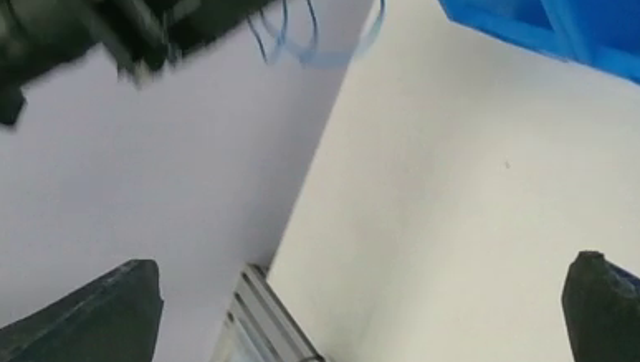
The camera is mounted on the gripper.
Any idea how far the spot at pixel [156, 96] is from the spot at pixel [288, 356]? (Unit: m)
0.320 m
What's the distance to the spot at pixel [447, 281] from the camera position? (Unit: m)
0.601 m
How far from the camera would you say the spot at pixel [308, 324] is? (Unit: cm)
77.7 cm
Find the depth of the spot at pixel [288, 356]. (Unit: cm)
79.5 cm
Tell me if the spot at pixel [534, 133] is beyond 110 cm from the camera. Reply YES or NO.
NO
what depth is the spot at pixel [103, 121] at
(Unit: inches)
30.6 in
